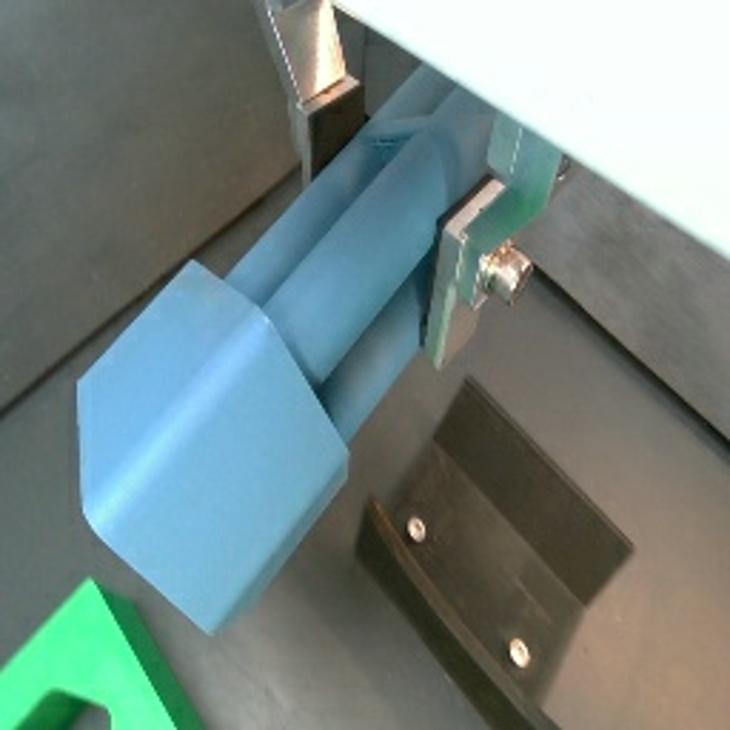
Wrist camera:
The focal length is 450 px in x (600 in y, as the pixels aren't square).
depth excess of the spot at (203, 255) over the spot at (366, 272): 243 mm
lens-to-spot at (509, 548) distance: 275 mm
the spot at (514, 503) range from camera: 278 mm
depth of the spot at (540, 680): 248 mm
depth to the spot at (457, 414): 289 mm
